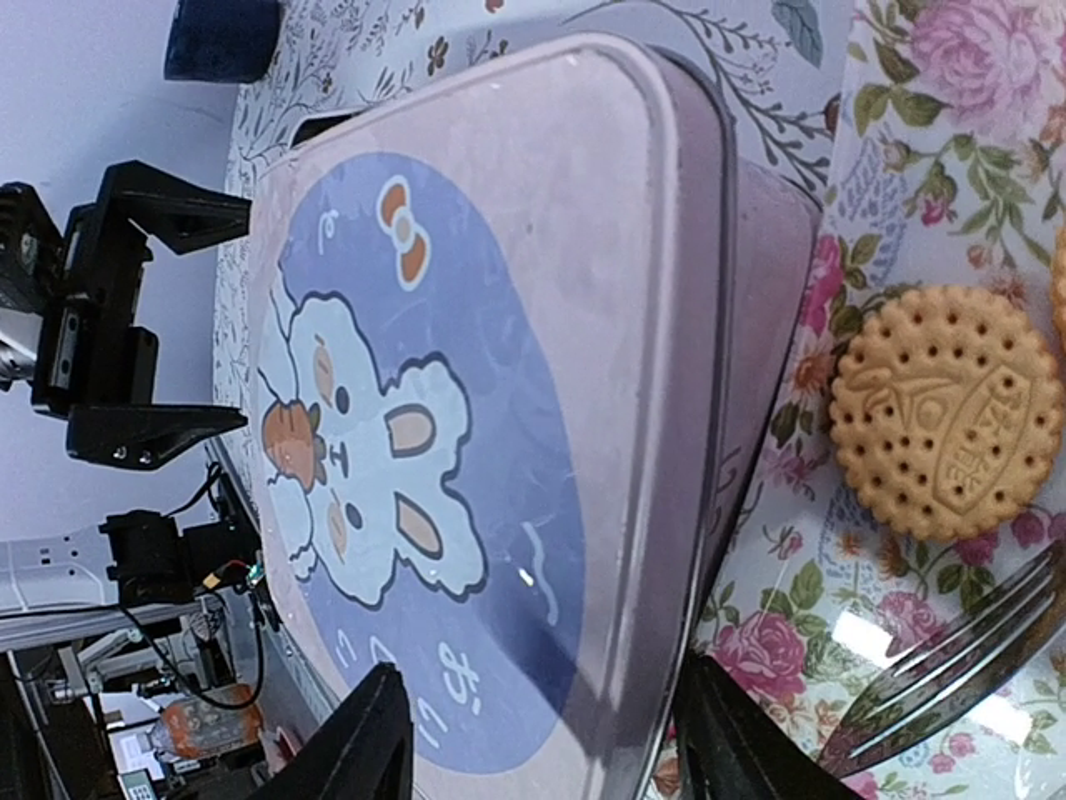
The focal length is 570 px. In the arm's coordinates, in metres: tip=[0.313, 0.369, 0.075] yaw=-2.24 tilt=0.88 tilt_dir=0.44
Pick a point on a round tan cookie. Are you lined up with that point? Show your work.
Round tan cookie: at (945, 412)
Spot straight below the gripper: (542, 687)
Error right in the picture ≈ 0.054 m
Error up in the picture ≈ 0.048 m
Picture right, in the arm's axes = (cos(yaw), sin(yaw)) = (cos(-2.24), sin(-2.24)) = (-0.620, -0.784)
Picture up, in the arm's axes = (-sin(yaw), cos(yaw)) = (0.784, -0.620)
Move = error right * picture right + error up * picture up = 0.054 * (-0.620, -0.784) + 0.048 * (0.784, -0.620) = (0.004, -0.072) m
Target = tip + move = (0.313, 0.369) + (0.004, -0.072) = (0.317, 0.297) m
Distance to move = sqrt(0.004^2 + (-0.072)^2) = 0.072 m
Lined up (within 0.02 m)? 0.072 >= 0.02, so no
